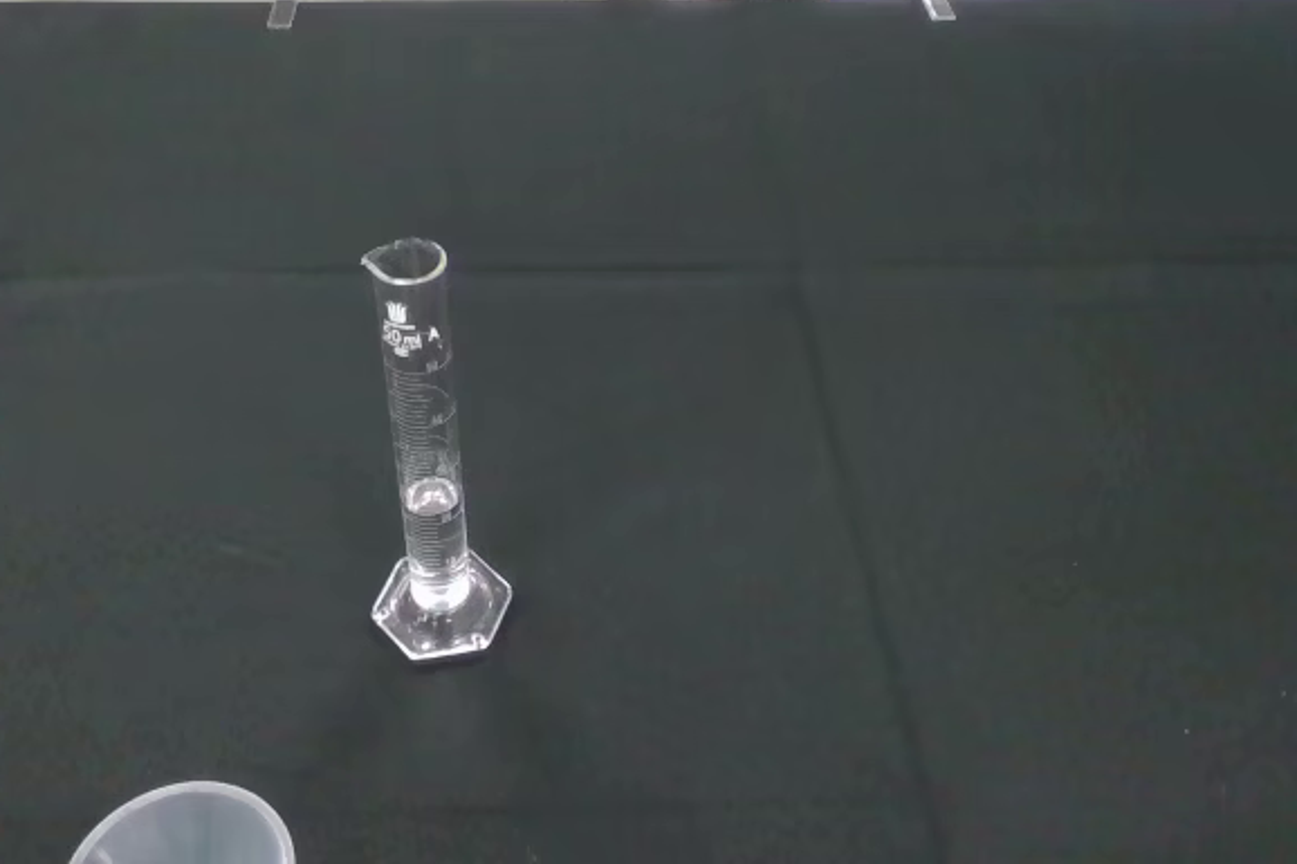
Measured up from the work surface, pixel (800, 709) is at 0 millimeters.
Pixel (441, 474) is 96 millimeters above the work surface.
